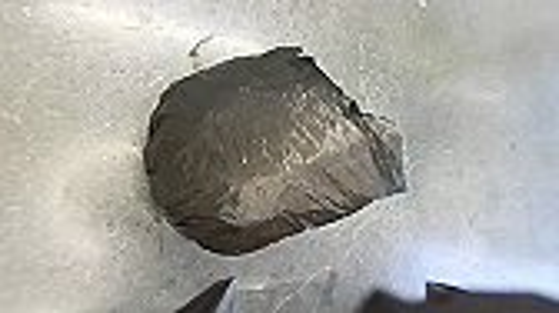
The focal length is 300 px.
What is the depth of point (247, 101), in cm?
35.6
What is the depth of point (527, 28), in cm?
116.7
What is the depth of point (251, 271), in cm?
57.6
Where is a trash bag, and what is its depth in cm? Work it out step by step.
Location: (271, 158)
Edge pixels: (150, 188), (356, 113)
Size in pixels = √((356 - 150)² + (188 - 113)²) = 219 px
Physical size ≈ 26.8 cm
Depth = focal length × physical size / size in pixels = 300 × 26.8 / 219 = 36.7 cm
